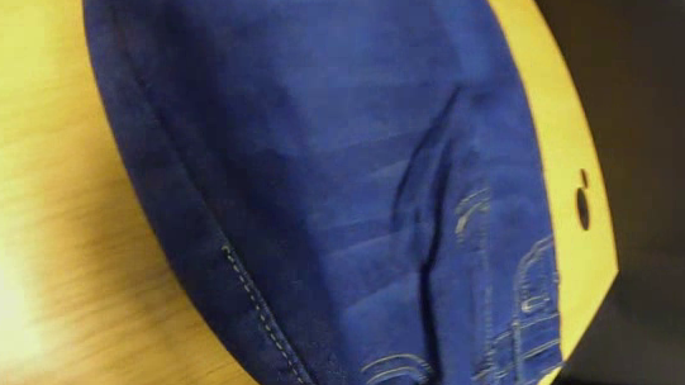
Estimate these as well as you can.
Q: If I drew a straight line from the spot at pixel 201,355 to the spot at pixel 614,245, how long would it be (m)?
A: 0.562 metres
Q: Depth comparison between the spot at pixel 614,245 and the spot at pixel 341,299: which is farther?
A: the spot at pixel 614,245
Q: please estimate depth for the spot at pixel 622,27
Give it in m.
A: 0.379 metres
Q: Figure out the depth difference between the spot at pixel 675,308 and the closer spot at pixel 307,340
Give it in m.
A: 0.292 metres
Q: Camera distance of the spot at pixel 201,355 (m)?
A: 0.109 metres
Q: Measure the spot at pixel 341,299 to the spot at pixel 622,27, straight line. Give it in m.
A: 0.513 metres
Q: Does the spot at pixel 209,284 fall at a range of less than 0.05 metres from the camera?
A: no
